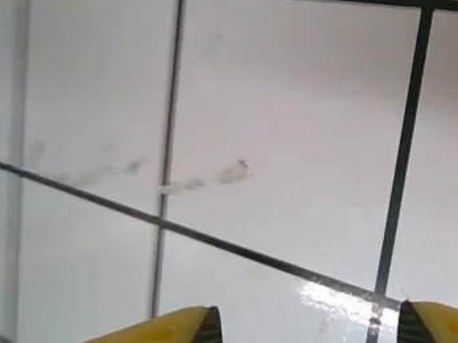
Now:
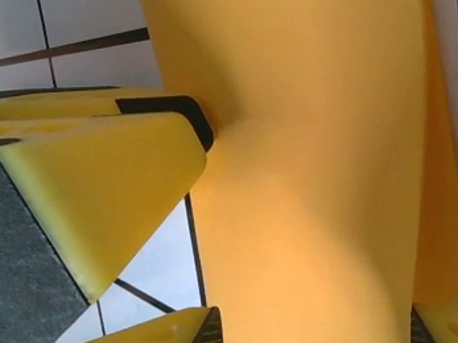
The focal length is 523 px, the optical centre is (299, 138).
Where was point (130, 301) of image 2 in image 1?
[231, 264]
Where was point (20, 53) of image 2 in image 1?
out of view
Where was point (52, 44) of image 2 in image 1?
out of view
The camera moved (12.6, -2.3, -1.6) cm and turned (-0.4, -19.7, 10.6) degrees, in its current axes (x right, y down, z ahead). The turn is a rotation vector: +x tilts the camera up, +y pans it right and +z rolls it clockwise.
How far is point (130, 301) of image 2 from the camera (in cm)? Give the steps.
In image 1: (231, 264)
Lens distortion: small
Corrected for the turn = (231, 264) rotated by (0.4, 19.7, -10.6) degrees = (437, 257)
Shift in x = 437 − 130 = 307 px
Pixels from centre = 437 − 299 = 138 px
Depth = (focal length × move right − pixels from centre × move ahead) / shift = (523 × 12.6 − 138 × (-1.6)) / 307 = (6589.8 − (-220.8)) / 307 = 6810.6 / 307 = 22.2 cm
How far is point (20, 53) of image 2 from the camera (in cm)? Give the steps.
In image 1: out of view, so can't triangulate
Depth ≈ 25.7 cm
